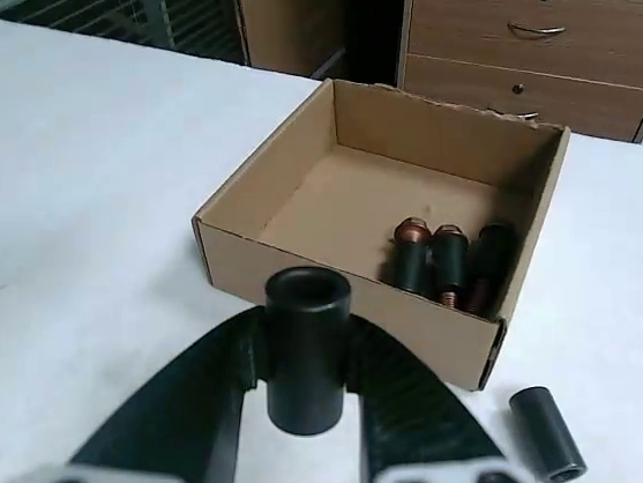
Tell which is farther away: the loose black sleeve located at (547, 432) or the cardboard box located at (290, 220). the cardboard box
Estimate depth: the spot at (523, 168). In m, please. 0.325 m
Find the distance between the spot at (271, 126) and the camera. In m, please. 0.409 m
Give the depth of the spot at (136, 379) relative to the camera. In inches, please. 9.9 in
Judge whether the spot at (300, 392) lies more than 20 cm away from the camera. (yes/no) no
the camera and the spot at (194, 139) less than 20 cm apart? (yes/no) no
